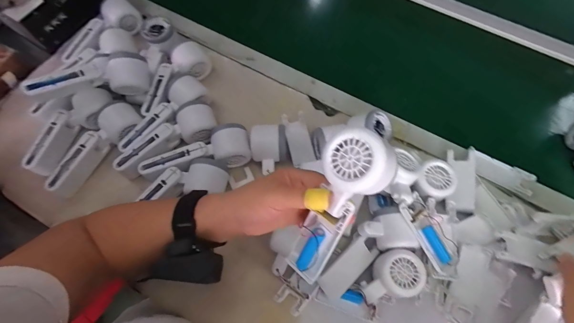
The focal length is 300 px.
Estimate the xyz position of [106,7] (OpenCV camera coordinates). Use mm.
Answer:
(-325, -277, 535)

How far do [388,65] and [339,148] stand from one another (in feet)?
1.281

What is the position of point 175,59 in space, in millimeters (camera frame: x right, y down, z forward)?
(-194, -177, 517)

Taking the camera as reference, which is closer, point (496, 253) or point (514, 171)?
point (496, 253)

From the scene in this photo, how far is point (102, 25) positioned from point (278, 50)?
0.693m

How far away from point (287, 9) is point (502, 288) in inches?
39.06

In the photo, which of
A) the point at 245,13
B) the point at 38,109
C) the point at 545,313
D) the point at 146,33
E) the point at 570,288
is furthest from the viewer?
the point at 245,13

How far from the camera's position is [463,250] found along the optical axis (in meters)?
0.408

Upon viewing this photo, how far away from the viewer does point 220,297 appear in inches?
15.44

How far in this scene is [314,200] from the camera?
275 millimetres

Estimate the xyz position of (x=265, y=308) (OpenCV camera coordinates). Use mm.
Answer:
(-28, 196, 395)

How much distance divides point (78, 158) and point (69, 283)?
0.620 ft

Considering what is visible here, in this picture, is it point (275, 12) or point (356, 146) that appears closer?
point (356, 146)

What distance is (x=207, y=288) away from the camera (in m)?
0.393

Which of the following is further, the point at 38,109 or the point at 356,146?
the point at 38,109

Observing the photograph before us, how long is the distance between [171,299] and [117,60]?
0.355m

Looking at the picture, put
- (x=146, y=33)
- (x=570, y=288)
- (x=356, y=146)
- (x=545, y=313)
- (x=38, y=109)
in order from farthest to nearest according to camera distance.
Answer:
(x=146, y=33) > (x=38, y=109) > (x=545, y=313) > (x=570, y=288) > (x=356, y=146)

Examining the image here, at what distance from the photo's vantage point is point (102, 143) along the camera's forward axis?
0.458 metres

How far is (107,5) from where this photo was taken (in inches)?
20.96

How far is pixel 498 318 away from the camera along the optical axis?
390 millimetres

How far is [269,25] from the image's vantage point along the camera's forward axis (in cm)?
105.3

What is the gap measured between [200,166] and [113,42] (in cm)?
30.0

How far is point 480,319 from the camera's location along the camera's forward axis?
0.384 metres
